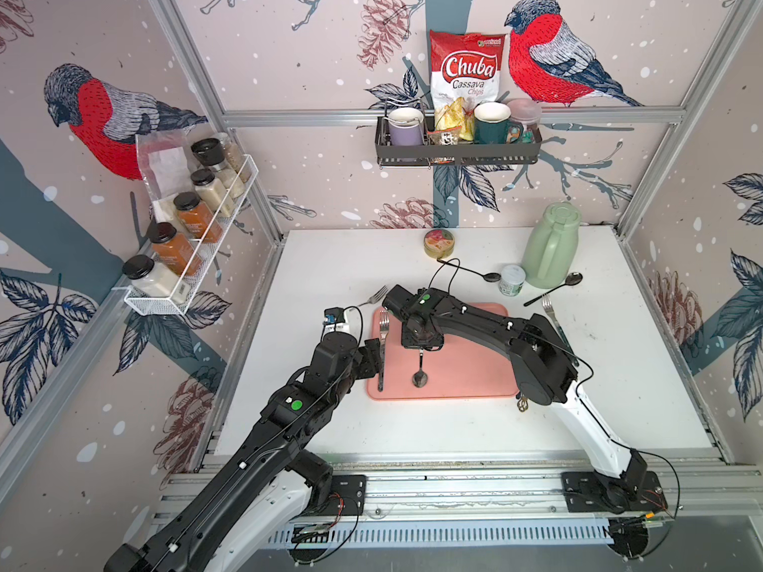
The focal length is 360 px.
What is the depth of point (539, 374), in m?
0.57
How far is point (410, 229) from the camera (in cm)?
127.1
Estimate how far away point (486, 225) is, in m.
1.27
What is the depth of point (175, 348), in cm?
79.7
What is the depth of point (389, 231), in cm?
126.1
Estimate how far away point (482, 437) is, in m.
0.82
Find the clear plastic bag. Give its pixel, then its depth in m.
(167, 177), 0.720 m
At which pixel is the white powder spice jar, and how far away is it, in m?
(150, 279), 0.612 m
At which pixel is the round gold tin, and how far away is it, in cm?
(438, 244), 115.8 cm
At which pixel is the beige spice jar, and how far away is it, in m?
(211, 193), 0.774 m
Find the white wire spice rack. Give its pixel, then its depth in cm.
(165, 289), 63.4 cm
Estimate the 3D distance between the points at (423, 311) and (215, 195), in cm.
51.0
